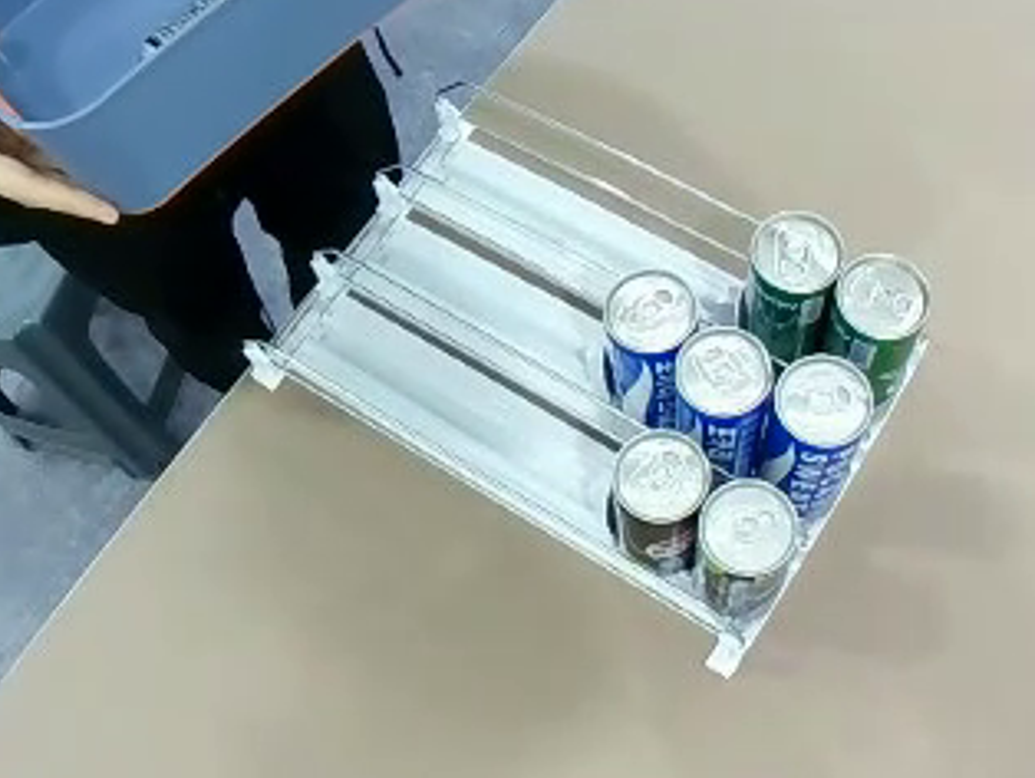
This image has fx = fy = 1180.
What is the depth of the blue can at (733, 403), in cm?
62.3
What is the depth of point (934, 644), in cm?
67.1
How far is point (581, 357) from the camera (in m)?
0.77
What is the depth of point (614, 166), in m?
0.82
